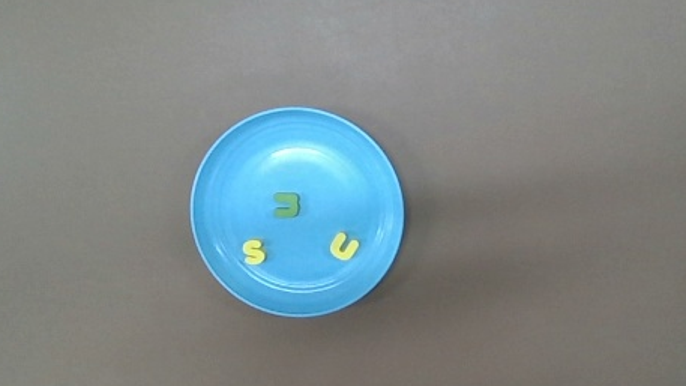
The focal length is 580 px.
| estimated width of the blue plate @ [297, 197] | 7.8in. |
